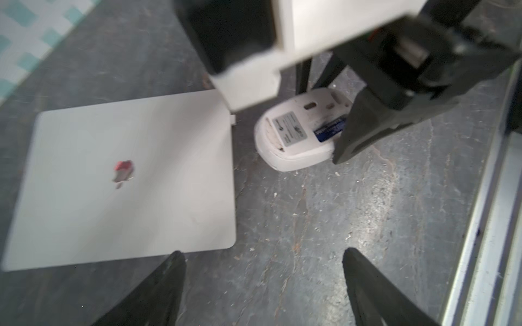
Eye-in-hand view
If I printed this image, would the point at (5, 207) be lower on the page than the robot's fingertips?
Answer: No.
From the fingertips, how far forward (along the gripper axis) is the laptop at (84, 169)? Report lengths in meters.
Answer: 0.167 meters.
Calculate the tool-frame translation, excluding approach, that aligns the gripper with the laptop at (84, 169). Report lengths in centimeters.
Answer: Left by 26.1 centimeters, down by 4.6 centimeters.
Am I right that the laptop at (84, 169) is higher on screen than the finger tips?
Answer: Yes.
